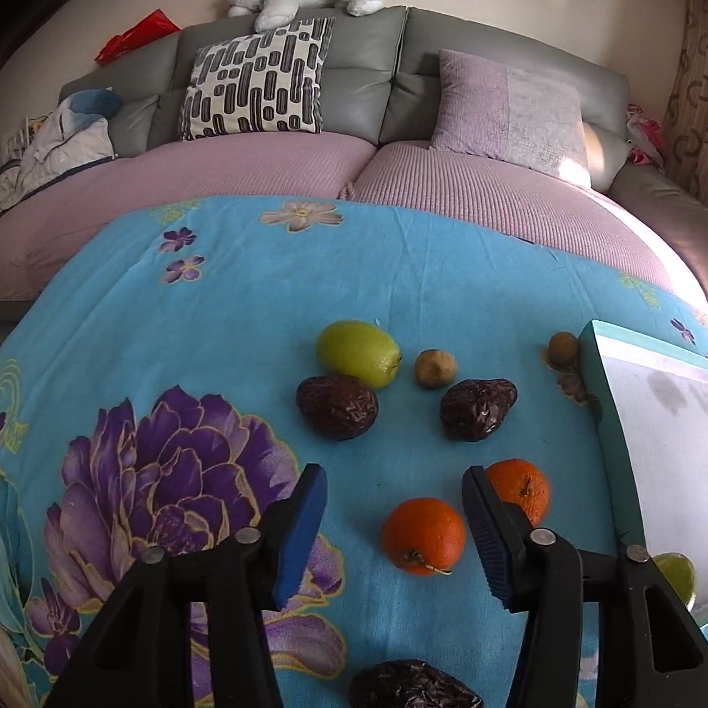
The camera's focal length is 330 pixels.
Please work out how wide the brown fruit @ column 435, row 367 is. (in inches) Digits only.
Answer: 1.0
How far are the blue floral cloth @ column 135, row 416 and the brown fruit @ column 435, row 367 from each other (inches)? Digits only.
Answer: 7.2
